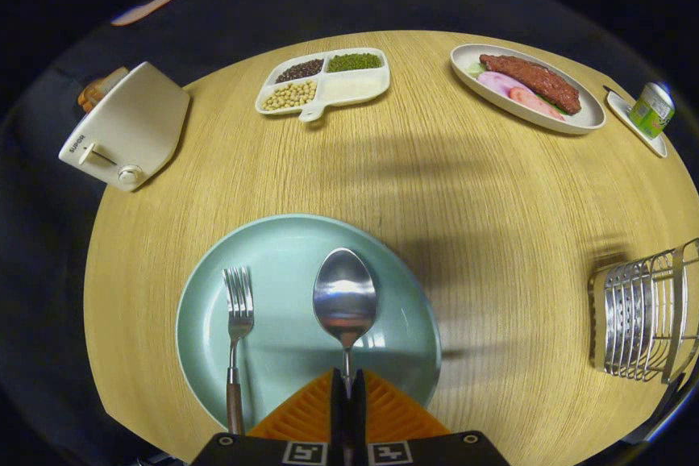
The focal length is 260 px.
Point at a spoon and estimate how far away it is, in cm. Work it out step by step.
Location: (344, 286)
Edges: (325, 329), (376, 309)
Span in pixels = √((376 − 325)² + (329 − 309)²) = 55 px
Actual span ≈ 3.6 cm
Distance = focal length × actual span / span in pixels = 260 × 3.6 / 55 = 17.0 cm
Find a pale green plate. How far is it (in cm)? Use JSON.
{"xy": [283, 244], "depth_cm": 20.8}
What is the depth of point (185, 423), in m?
0.215
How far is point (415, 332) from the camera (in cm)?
17.0
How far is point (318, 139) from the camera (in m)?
0.244
